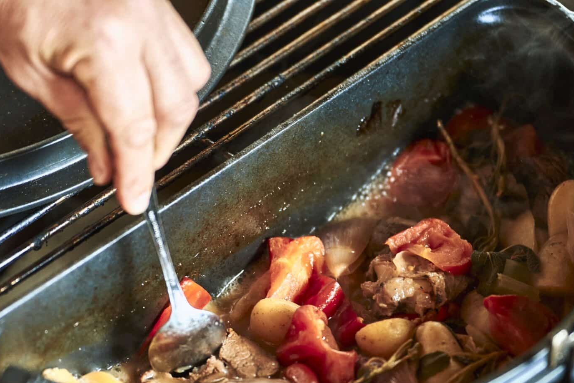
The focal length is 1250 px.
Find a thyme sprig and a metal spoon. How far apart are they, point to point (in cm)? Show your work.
Thyme sprig: pixel (481, 192), depth ≈ 82.3 cm
Metal spoon: pixel (183, 318), depth ≈ 74.1 cm
Offset in the image plane ≈ 20.8 cm
Depth offset = 82.3 - 74.1 = 8.2 cm
Straight-line distance = √(offset in the image plane² + depth offset²) = √(20.8² + 8.2²) = 22.4 cm
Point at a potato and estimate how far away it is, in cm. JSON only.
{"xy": [445, 345], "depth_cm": 70.3}
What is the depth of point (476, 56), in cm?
85.7
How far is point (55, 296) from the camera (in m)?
0.697
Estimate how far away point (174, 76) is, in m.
0.606
